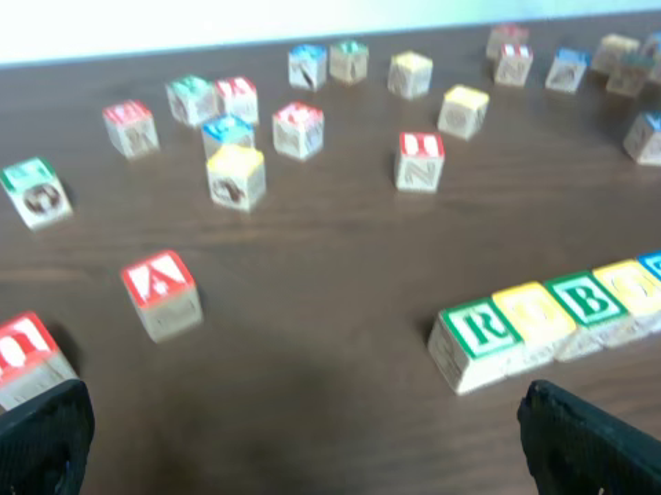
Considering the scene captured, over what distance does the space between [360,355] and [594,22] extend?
2.109 feet

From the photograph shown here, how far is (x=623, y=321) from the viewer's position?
22.5cm

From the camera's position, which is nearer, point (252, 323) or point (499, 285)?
point (252, 323)

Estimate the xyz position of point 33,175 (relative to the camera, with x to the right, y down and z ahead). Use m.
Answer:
(-0.194, -0.047, 0.279)

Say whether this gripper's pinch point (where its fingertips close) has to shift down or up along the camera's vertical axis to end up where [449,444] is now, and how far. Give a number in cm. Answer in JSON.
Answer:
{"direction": "down", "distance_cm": 5.5}

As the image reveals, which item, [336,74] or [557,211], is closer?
[557,211]

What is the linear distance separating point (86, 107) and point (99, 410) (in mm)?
320

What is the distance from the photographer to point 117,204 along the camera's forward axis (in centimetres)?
31.0

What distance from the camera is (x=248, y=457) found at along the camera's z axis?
0.193 metres

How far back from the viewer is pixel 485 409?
21.6 cm

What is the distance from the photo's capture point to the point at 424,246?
0.294 meters

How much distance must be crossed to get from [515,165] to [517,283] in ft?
0.432

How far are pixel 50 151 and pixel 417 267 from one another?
0.308 metres

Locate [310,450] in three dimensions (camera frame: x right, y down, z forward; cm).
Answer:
(-0.9, 9.0, 19.7)

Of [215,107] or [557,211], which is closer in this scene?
[557,211]

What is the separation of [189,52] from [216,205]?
0.292 meters

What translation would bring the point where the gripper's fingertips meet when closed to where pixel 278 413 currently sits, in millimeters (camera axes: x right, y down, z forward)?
(-18, 44, 114)

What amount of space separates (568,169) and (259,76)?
308 mm

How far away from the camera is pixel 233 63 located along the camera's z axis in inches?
19.40

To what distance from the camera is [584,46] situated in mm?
565

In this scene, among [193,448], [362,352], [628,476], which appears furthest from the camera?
[362,352]

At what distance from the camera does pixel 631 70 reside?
0.457m

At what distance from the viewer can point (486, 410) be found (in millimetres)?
216

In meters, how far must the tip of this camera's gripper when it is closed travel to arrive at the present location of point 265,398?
0.127

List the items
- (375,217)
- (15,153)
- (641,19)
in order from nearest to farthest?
(375,217)
(15,153)
(641,19)

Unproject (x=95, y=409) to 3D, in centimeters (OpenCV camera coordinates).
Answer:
(-11.1, 7.6, 20.4)

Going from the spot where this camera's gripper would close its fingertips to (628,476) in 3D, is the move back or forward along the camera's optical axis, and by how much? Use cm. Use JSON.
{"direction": "back", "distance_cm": 3.0}
